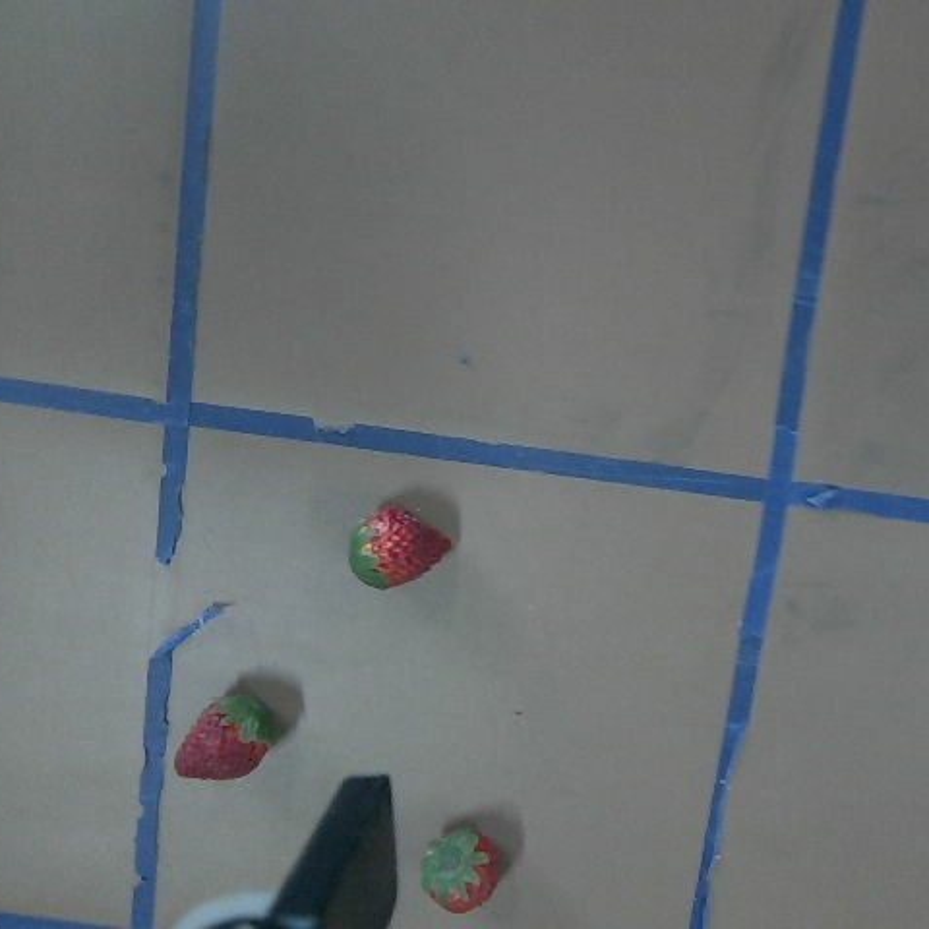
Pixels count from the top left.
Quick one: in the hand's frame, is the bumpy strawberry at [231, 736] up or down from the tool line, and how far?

It's 6.8 centimeters down.

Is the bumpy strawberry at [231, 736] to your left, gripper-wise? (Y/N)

Y

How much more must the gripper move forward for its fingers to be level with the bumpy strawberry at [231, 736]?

That'd be 18.5 centimeters.

